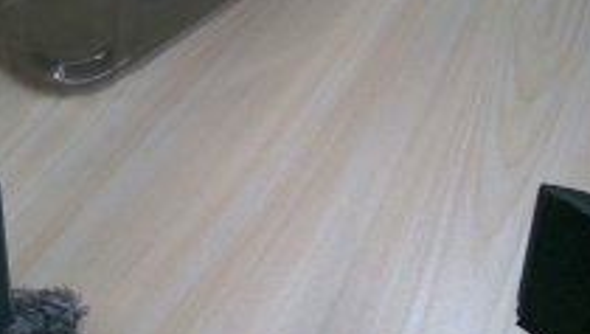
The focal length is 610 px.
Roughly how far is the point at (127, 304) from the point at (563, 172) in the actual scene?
17.4 centimetres
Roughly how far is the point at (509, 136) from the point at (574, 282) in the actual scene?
18.7 centimetres
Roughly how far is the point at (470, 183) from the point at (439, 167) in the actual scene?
1.2 centimetres
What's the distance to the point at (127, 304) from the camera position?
17.1 centimetres
